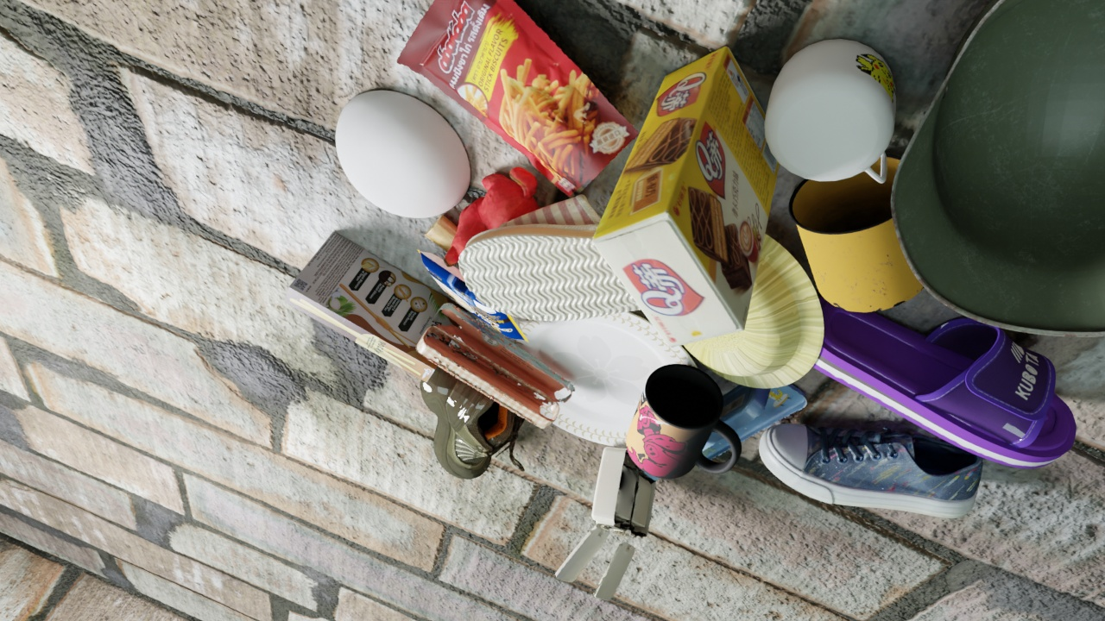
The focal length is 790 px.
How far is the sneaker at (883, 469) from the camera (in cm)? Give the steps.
Opposite edges: (758, 454), (979, 481)
True size across the view ≈ 24.2 cm
Size in the image = √((979 − 758)² + (481 − 454)²) = 223 px
Distance = focal length × true size / size in the image = 790 × 24.2 / 223 = 85.7 cm
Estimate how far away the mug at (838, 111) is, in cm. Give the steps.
Opposite edges: (830, 39), (830, 181)
True size across the view ≈ 11.0 cm
Size in the image = 181 − 39 = 142 px
Distance = focal length × true size / size in the image = 790 × 11.0 / 142 = 61.2 cm
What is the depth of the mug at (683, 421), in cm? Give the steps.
Opposite edges: (625, 441), (740, 441)
True size across the view ≈ 12.2 cm
Size in the image = 740 − 625 = 115 px
Distance = focal length × true size / size in the image = 790 × 12.2 / 115 = 83.8 cm
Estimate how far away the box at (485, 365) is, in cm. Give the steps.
Opposite edges: (427, 328), (559, 410)
True size across the view ≈ 17.8 cm
Size in the image = √((559 − 427)² + (410 − 328)²) = 155 px
Distance = focal length × true size / size in the image = 790 × 17.8 / 155 = 90.7 cm
